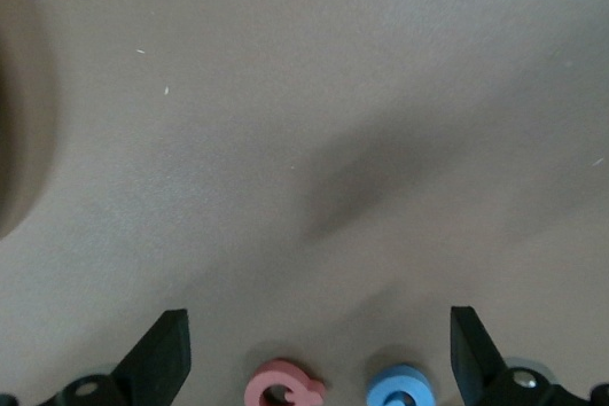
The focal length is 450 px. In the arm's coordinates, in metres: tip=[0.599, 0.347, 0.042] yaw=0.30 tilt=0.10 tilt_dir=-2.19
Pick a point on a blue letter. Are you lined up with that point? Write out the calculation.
Blue letter: at (400, 397)
Spot straight below the gripper: (332, 263)
Gap right in the image ≈ 0.032 m
Gap up in the image ≈ -0.068 m
Image right, in the arm's axes = (cos(yaw), sin(yaw)) = (cos(0.30), sin(0.30)) = (0.955, 0.296)
Image up, in the arm's axes = (-sin(yaw), cos(yaw)) = (-0.296, 0.955)
Move = gap right × image right + gap up × image up = 0.032 × (0.955, 0.296) + (-0.068) × (-0.296, 0.955) = (0.051, -0.055) m
Goal = tip + move = (0.599, 0.347) + (0.051, -0.055) = (0.650, 0.292) m
Length of the move = √(0.051² + (-0.055)²) = 0.075 m
Lined up (within 0.02 m)? 0.075 ≥ 0.02, so no
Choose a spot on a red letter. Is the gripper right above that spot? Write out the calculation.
Red letter: at (283, 395)
Spot straight below the gripper: (332, 263)
Gap right in the image ≈ -0.027 m
Gap up in the image ≈ -0.072 m
Image right, in the arm's axes = (cos(yaw), sin(yaw)) = (cos(0.30), sin(0.30)) = (0.955, 0.296)
Image up, in the arm's axes = (-sin(yaw), cos(yaw)) = (-0.296, 0.955)
Move = gap right × image right + gap up × image up = -0.027 × (0.955, 0.296) + (-0.072) × (-0.296, 0.955) = (-0.004, -0.077) m
Goal = tip + move = (0.599, 0.347) + (-0.004, -0.077) = (0.595, 0.270) m
Length of the move = √((-0.004)² + (-0.077)²) = 0.077 m
Lined up (within 0.02 m)? 0.077 ≥ 0.02, so no
